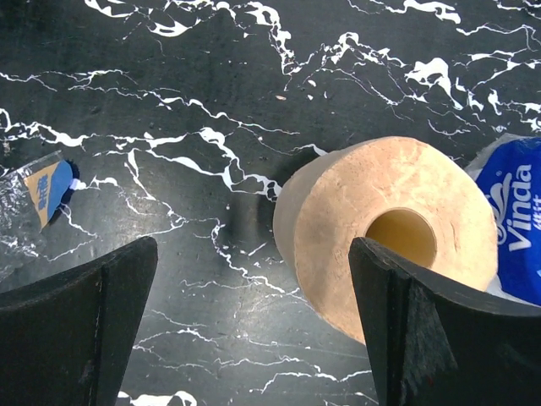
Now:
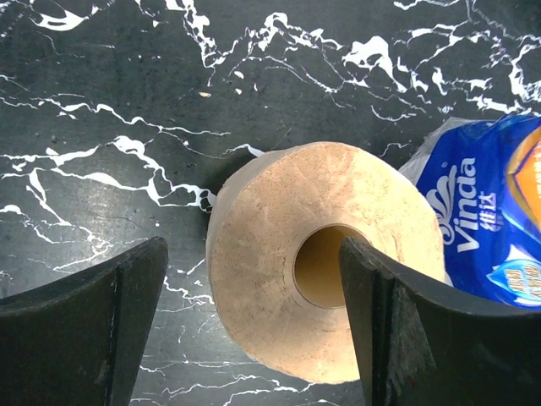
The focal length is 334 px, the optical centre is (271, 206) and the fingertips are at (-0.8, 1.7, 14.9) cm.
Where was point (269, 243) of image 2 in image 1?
[344, 217]
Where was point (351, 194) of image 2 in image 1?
[417, 183]
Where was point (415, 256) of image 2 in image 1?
[470, 245]
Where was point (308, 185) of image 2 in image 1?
[382, 172]
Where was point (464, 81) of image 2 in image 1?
[519, 104]
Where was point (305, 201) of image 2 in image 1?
[378, 185]
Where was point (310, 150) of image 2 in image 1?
[386, 142]
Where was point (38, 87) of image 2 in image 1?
[145, 81]
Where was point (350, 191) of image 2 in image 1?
[417, 180]
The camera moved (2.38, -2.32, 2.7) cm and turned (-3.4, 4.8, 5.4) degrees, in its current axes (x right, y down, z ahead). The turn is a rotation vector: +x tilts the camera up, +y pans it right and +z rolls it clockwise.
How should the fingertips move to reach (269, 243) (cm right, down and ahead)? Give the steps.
Same point in image 1: (344, 217)
Lens distortion: small
Without the rotation = (344, 217) rotated by (3.4, -4.8, -5.4) degrees = (315, 192)
Shift in y = 192 - 243 = -51 px
Pixels from centre = 192 - 206 = -14 px
Depth = (focal length · move down - pixels from centre · move ahead) / shift = (334 · (-2.32) - (-14) · 2.7) / (-51) = (-774.88 - (-37.8)) / (-51) = -737.08 / (-51) = 14.5 cm
Right of the camera = (x - centre x) · depth / focal length = (269 - 271) · 14.5 / 334 = -0.1 cm
Down from the camera = (y - centre y) · depth / focal length = (243 - 206) · 14.5 / 334 = 1.6 cm
From the fingertips = (right, down, depth) - fingertips = (-0.1, 1.6, 14.5) - (-0.8, 1.7, 14.9) = (0.7, -0.1, -0.4) cm
Would closing now pinch that exact spot? yes
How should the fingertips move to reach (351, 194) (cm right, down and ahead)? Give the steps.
Same point in image 1: (417, 183)
Lens distortion: small
Without the rotation = (417, 183) rotated by (3.4, -4.8, -5.4) degrees = (382, 152)
Shift in y = 152 - 194 = -42 px
Pixels from centre = 152 - 206 = -54 px
Depth = (focal length · move down - pixels from centre · move ahead) / shift = (334 · (-2.32) - (-54) · 2.7) / (-42) = (-774.88 - (-145.8)) / (-42) = -629.08 / (-42) = 15.0 cm
Right of the camera = (x - centre x) · depth / focal length = (351 - 271) · 15.0 / 334 = 3.6 cm
Down from the camera = (y - centre y) · depth / focal length = (194 - 206) · 15.0 / 334 = -0.5 cm
From the fingertips = (right, down, depth) - fingertips = (3.6, -0.5, 15.0) - (-0.8, 1.7, 14.9) = (4.4, -2.2, 0.1) cm
Would closing now pinch that exact spot? no
